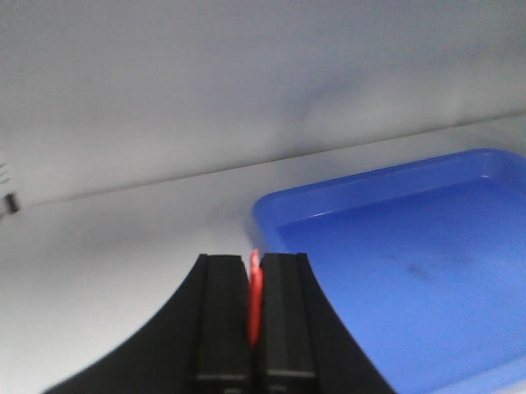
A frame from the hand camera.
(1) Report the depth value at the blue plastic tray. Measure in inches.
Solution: Roughly 14.5 inches from the viewpoint.
